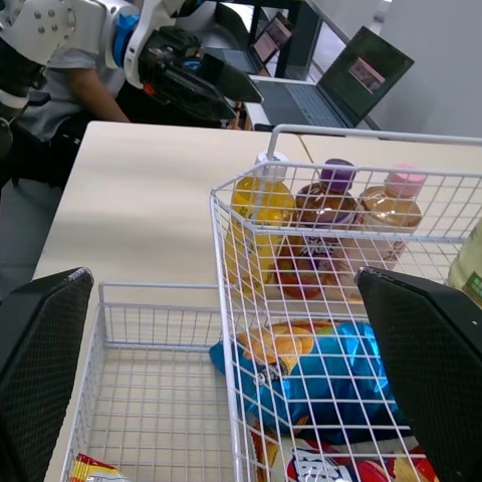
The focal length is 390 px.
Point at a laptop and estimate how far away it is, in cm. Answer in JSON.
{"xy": [369, 65], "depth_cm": 106.8}
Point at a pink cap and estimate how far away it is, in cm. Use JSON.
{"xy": [395, 185], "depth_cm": 37.0}
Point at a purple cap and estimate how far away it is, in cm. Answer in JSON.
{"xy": [337, 180], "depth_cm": 35.5}
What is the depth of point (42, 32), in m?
0.346
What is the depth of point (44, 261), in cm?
47.0
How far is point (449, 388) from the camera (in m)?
0.067
